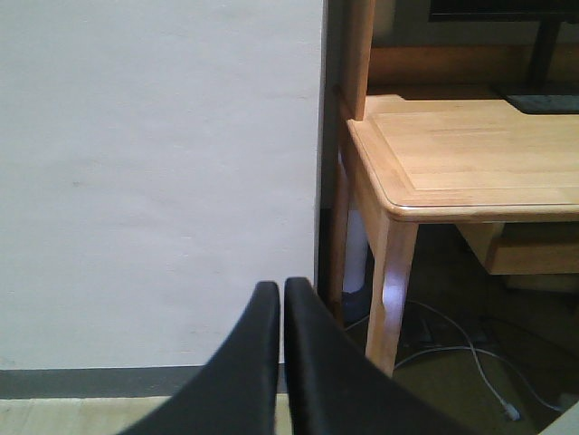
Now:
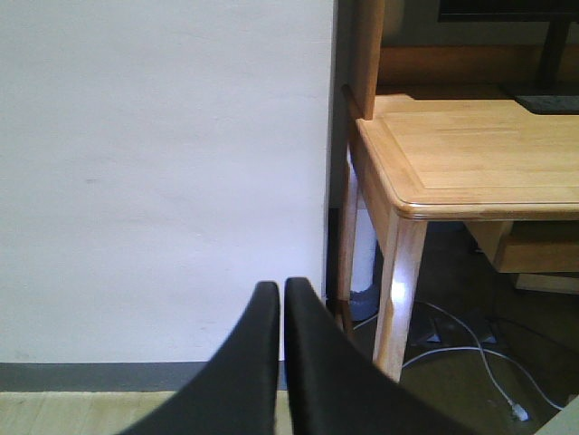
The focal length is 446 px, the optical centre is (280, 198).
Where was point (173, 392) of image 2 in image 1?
[164, 397]
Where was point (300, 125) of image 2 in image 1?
[290, 126]
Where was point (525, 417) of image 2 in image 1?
[517, 416]
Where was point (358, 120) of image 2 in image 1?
[349, 121]
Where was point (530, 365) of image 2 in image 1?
[522, 365]
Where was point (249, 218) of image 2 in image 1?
[239, 221]
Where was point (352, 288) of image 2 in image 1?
[344, 289]
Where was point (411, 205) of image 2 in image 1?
[401, 207]
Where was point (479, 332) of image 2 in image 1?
[470, 331]
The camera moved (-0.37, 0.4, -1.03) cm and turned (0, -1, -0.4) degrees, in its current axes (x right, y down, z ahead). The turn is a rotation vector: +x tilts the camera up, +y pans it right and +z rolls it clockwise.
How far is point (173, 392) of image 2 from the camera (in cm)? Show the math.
Same point in image 1: (164, 397)
Lens distortion: small
With the camera's turn undone = (164, 397) rotated by (0, 1, 0.4) degrees = (171, 395)
Shift in y = 395 - 392 = 3 px, too small to triangulate
Depth by eye ≈ 114.4 cm
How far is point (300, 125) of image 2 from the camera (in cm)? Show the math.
Same point in image 1: (290, 126)
Lens distortion: small
With the camera's turn undone = (290, 126) rotated by (0, 1, 0.4) degrees = (298, 126)
Shift in x = 298 - 300 = -2 px, too small to triangulate
Depth by eye ≈ 80.2 cm
